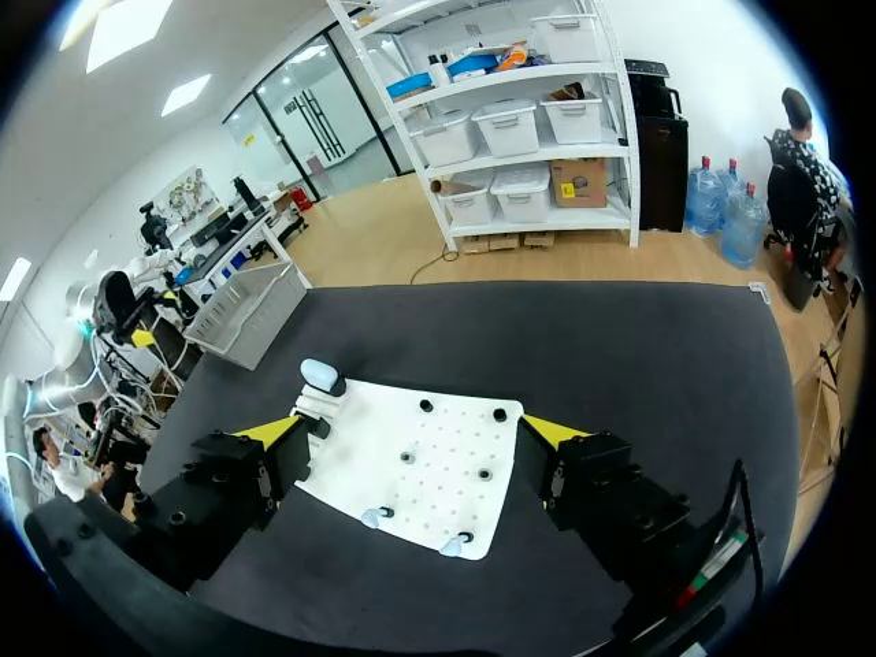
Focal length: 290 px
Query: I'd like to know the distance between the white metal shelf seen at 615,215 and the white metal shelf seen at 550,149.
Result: 0.538 meters
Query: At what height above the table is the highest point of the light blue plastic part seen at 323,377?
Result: 0.062 meters
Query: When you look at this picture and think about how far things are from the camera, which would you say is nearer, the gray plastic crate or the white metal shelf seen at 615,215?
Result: the gray plastic crate
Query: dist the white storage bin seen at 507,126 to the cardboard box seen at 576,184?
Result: 0.533 meters
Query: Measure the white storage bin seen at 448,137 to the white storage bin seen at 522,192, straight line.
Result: 0.465 meters
